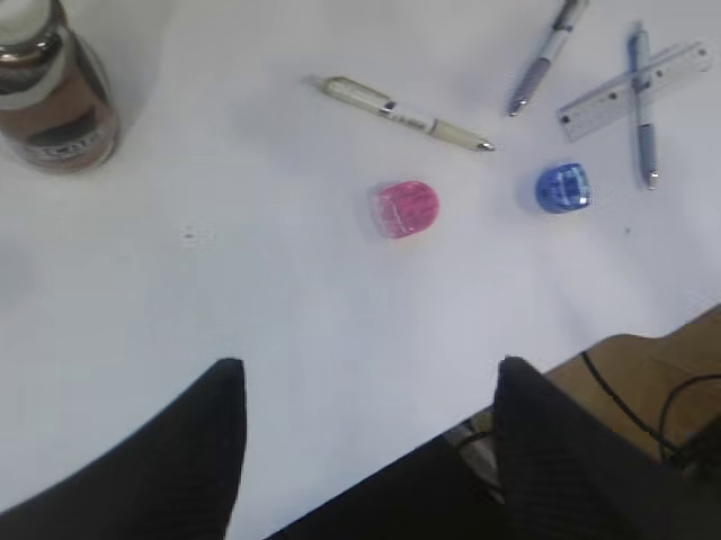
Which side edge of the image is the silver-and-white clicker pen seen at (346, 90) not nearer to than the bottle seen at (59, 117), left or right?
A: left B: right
A
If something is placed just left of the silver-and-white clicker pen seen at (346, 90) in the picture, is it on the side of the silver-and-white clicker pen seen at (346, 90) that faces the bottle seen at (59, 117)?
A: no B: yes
B
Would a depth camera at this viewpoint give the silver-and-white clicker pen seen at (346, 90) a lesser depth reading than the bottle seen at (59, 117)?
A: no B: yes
A
